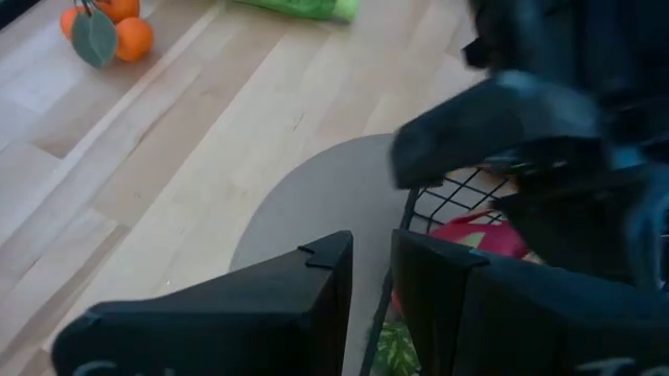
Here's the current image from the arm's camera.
- What distance separates the spot at pixel (430, 220) from the camera, in millimeters? A rough figure will do.
- 352 mm
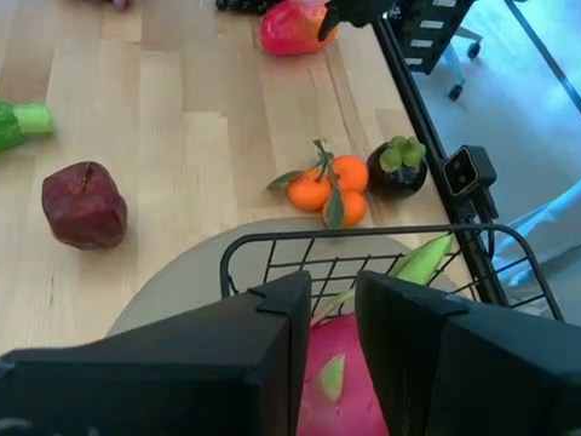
- What distance separates the spot at pixel (338, 96) from the camera, in millimeters? A rough figure will do.
- 507 mm
